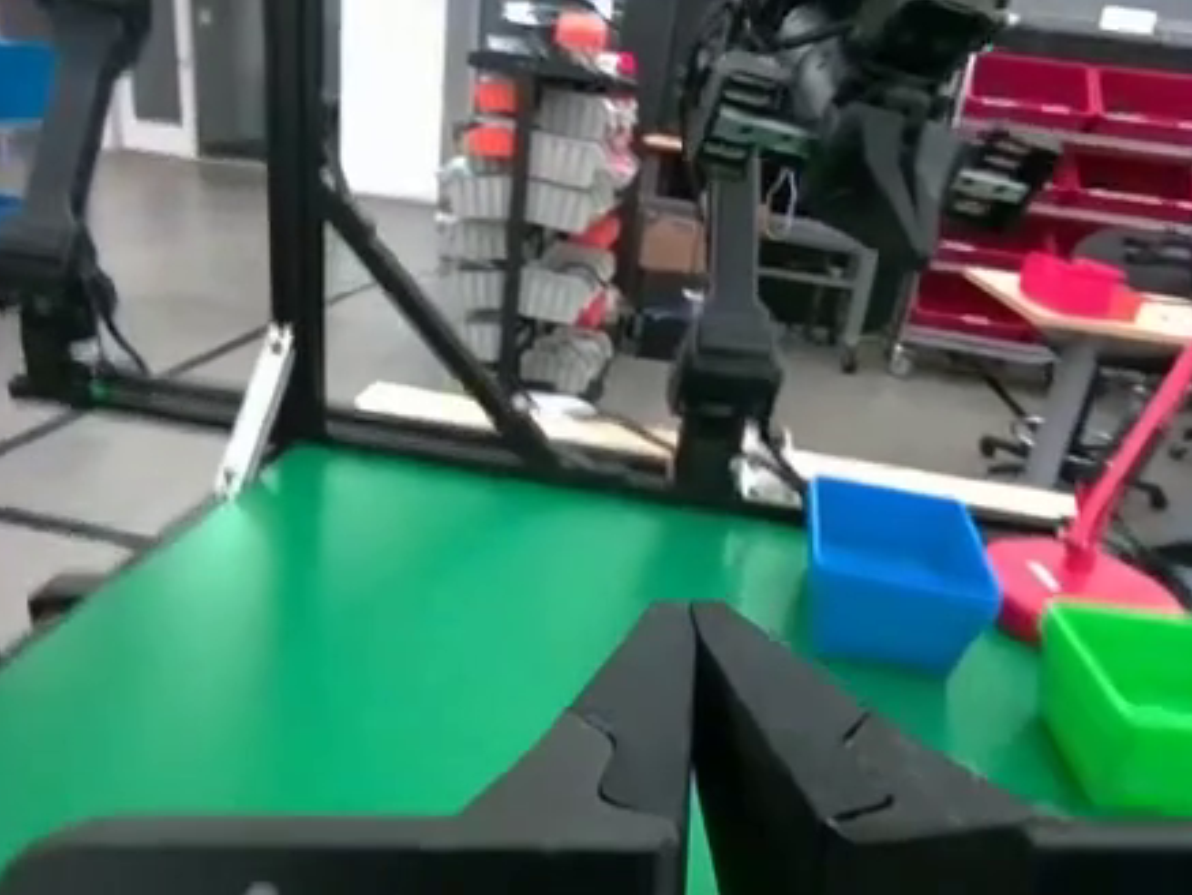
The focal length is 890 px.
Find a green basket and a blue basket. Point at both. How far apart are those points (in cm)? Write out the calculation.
Green basket: at (1179, 762), depth ≈ 43.6 cm
Blue basket: at (906, 590), depth ≈ 53.2 cm
Offset in the image plane ≈ 12.7 cm
Depth offset = 53.2 - 43.6 = 9.6 cm
Distance = sqrt(offset in the image plane^2 + depth offset^2) = sqrt(12.7^2 + 9.6^2) = 15.9 cm
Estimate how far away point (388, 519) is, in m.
0.67
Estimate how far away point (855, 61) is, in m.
0.43
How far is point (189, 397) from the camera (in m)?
0.81
